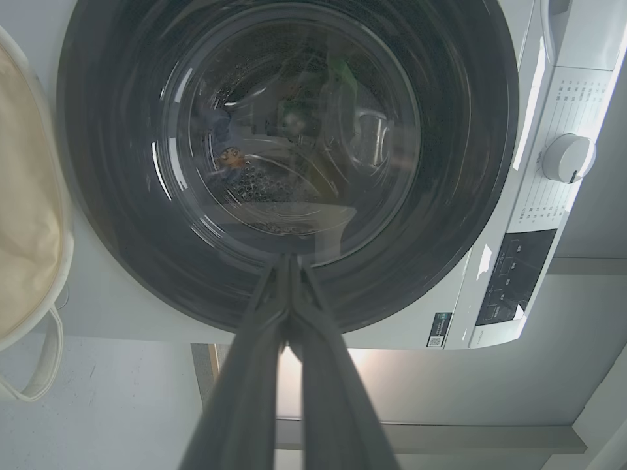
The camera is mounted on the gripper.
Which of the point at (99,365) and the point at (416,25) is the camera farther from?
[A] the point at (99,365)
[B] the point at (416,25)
A
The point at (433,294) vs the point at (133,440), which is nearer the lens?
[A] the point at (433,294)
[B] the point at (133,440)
A
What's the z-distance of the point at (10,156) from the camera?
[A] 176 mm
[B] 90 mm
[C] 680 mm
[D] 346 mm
D
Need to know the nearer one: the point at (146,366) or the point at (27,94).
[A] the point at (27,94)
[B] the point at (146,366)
A
